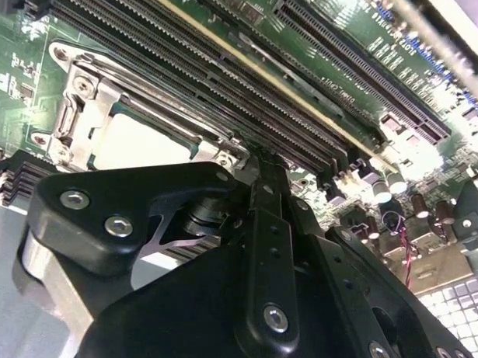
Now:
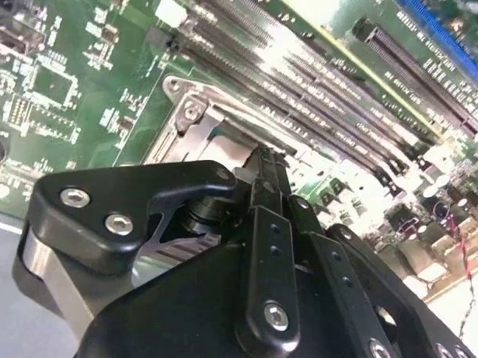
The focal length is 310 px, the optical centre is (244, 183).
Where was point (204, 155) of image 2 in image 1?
[111, 134]
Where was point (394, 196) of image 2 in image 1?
[329, 199]
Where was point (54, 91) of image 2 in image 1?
out of view
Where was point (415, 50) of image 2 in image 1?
[357, 24]
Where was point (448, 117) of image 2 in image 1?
[400, 116]
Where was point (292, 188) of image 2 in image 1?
hidden
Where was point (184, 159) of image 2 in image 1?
[91, 134]
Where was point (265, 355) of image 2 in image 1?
on the gripper
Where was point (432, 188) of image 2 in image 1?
[386, 194]
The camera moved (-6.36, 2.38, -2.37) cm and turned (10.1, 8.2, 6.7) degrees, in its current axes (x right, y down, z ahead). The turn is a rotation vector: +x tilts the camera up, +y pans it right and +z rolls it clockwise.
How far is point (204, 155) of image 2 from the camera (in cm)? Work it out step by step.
Same point in image 1: (111, 134)
Lens distortion: small
Corrected for the turn = (111, 134) rotated by (-10.1, -8.2, -6.7) degrees = (54, 207)
Shift in x = 54 - 204 = -150 px
Pixels from centre = 54 - 244 = -190 px
Depth = (focal length · move right - pixels from centre · move ahead) / shift = (310 · (-6.36) - (-190) · (-2.37)) / (-150) = (-1971.6 - 450.3) / (-150) = -2421.9 / (-150) = 16.1 cm
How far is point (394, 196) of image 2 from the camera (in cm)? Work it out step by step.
Same point in image 1: (329, 199)
Lens distortion: small
Corrected for the turn = (329, 199) rotated by (-10.1, -8.2, -6.7) degrees = (289, 246)
Shift in x = 289 - 394 = -105 px
Pixels from centre = 289 - 244 = 45 px
Depth = (focal length · move right - pixels from centre · move ahead) / shift = (310 · (-6.36) - 45 · (-2.37)) / (-105) = (-1971.6 - (-106.65)) / (-105) = -1864.95 / (-105) = 17.8 cm
